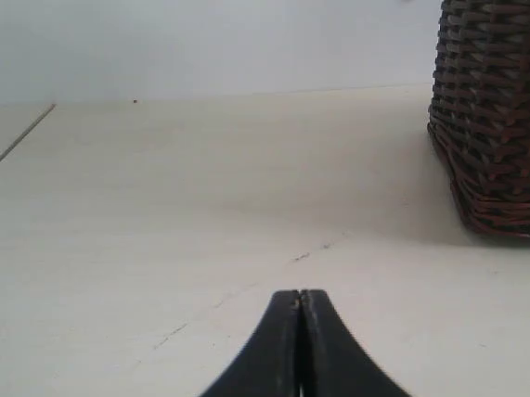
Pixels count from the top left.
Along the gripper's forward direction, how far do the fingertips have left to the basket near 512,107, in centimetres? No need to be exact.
Roughly 23 centimetres
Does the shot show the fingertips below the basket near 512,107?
Yes
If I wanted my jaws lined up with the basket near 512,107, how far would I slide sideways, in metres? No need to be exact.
0.15 metres to the right
